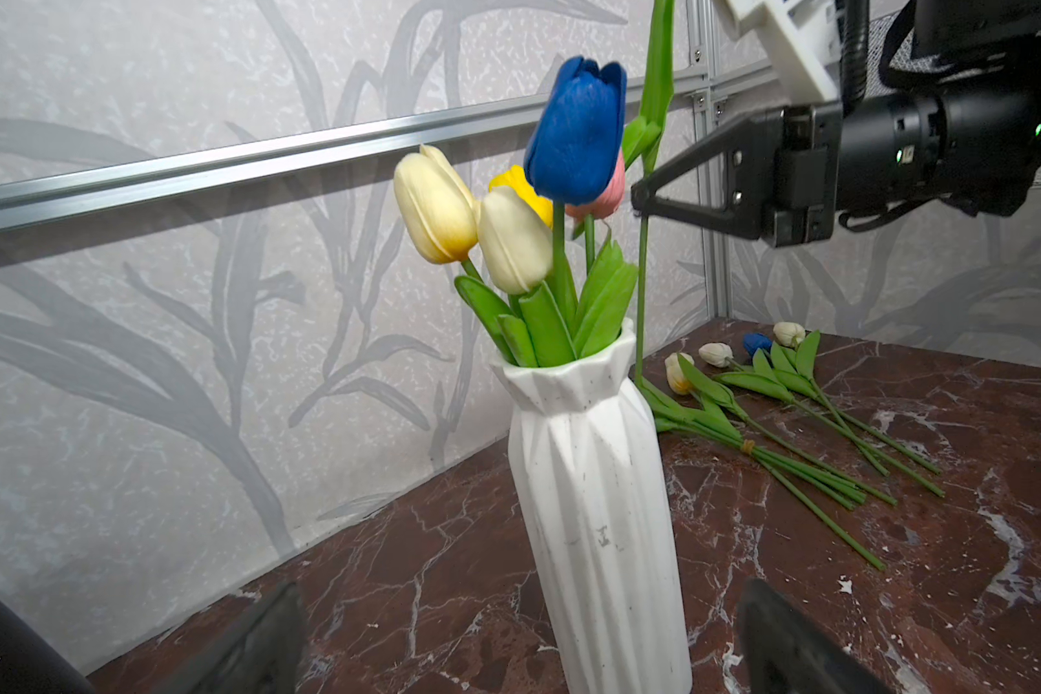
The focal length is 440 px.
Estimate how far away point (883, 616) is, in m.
0.30
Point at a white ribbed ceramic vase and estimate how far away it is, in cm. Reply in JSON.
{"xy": [586, 459], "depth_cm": 20.4}
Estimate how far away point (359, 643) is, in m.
0.38
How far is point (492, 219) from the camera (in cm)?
18.5
